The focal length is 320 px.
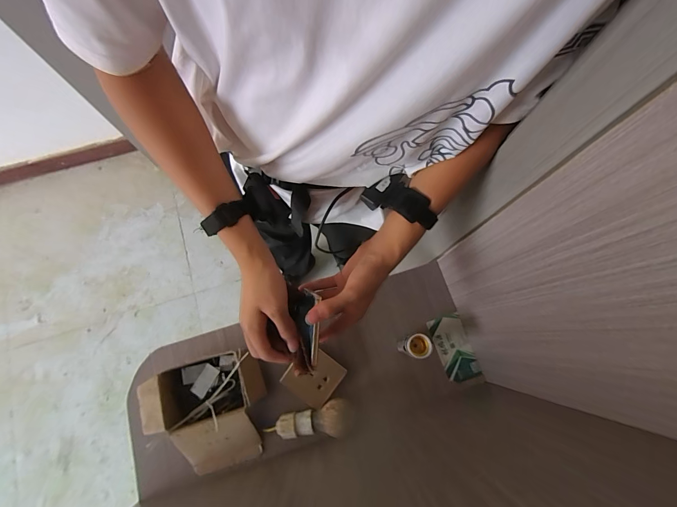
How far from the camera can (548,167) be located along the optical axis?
0.312m

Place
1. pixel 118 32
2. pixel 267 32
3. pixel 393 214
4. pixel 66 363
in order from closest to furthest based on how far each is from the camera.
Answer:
pixel 267 32
pixel 118 32
pixel 393 214
pixel 66 363

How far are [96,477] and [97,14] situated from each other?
1.734 m

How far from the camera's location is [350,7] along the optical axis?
8.75 inches

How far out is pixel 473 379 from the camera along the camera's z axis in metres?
0.597

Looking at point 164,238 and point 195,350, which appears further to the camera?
point 164,238

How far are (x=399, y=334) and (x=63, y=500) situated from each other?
5.518ft

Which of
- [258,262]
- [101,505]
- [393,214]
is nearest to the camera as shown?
[258,262]

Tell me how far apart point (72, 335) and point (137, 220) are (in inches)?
23.40

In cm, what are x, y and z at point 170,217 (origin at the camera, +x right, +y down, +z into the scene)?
(-83.4, -17.9, 158.0)

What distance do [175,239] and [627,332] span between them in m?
1.654

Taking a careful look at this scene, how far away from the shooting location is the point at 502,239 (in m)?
0.404

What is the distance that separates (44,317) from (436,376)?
1.777 metres

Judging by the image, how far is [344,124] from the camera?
12.35 inches

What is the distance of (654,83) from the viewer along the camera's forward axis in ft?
0.687

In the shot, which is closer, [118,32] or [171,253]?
[118,32]

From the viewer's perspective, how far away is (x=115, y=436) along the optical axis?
1358 mm

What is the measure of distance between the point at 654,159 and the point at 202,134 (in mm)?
414

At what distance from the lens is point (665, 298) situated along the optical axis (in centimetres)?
23.2

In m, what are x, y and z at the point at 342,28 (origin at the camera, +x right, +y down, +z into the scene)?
(0.003, -0.168, 0.237)

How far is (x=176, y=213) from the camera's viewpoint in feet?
5.184

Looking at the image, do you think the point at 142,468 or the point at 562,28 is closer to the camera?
the point at 562,28

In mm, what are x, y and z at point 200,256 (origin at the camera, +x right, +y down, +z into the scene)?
(-655, 15, 1517)
